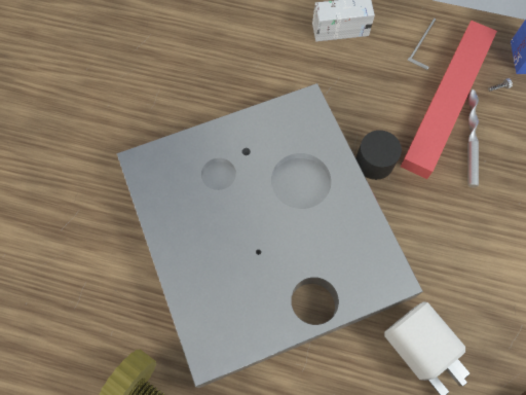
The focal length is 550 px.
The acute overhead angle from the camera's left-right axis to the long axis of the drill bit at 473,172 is 82°.
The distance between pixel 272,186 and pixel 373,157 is 89 millimetres.
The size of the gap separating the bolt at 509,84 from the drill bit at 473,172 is 12 millimetres.
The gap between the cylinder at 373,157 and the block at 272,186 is 6 millimetres.
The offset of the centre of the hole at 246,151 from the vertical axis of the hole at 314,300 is 139 millimetres.
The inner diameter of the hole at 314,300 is 37 millimetres.
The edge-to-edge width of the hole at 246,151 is 7 millimetres.
